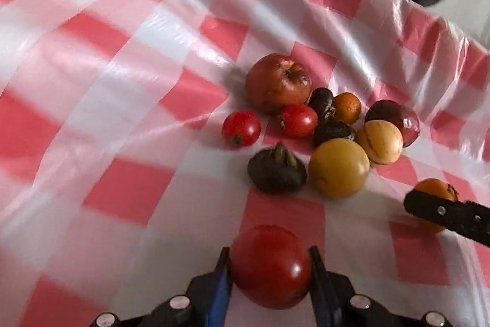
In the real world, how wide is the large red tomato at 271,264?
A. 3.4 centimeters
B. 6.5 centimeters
A
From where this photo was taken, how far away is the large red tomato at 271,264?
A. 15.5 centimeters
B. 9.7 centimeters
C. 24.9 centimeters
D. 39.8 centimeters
B
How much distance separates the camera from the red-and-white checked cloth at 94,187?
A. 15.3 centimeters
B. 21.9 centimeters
A
